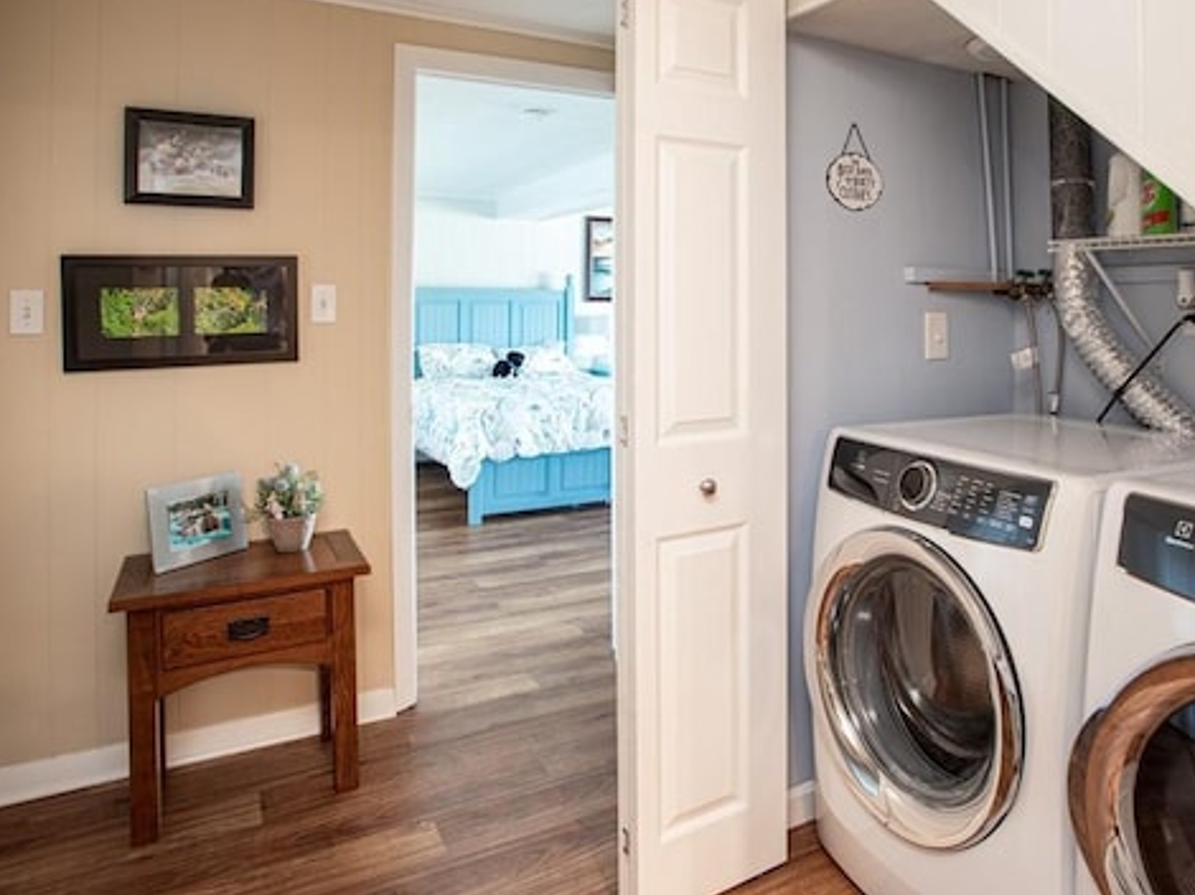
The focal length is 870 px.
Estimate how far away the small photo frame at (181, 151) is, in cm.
243.6
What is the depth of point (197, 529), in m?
2.42
